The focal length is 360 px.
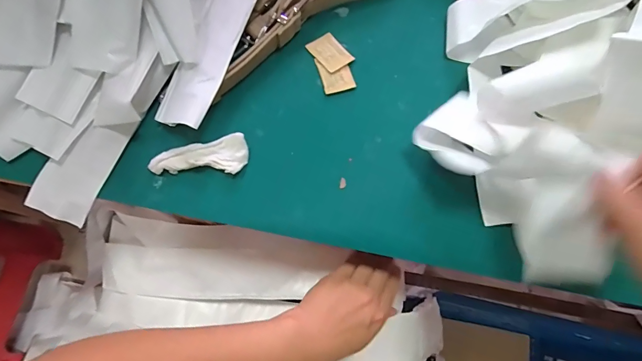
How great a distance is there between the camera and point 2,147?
1.128ft

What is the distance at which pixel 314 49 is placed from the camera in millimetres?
410

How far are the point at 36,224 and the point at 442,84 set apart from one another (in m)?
1.093

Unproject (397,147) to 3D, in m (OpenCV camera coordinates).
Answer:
(0.082, -0.035, 0.382)

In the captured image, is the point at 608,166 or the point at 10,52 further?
the point at 10,52

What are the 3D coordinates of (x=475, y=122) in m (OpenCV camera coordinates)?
(0.155, -0.058, 0.359)

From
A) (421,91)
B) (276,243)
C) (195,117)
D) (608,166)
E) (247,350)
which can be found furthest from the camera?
(276,243)

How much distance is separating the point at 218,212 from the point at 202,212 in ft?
0.051

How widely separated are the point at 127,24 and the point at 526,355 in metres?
1.204

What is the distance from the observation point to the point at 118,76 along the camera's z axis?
0.348 meters

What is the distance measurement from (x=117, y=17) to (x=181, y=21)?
0.055m

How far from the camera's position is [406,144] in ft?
1.254

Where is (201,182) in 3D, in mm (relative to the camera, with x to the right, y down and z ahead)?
(-119, 2, 358)

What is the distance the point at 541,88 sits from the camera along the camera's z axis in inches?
12.60

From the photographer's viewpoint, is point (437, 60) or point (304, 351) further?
point (437, 60)

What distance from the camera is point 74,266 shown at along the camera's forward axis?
1.022 m

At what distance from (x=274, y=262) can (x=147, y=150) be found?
198mm

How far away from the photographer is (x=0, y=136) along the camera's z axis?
34.5 centimetres

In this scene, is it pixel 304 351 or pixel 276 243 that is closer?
pixel 304 351

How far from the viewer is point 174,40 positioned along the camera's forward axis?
1.169 feet

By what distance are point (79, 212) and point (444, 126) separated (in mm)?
365

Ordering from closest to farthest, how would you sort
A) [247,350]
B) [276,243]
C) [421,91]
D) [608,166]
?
[608,166], [247,350], [421,91], [276,243]

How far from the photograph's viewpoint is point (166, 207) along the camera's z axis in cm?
35.3
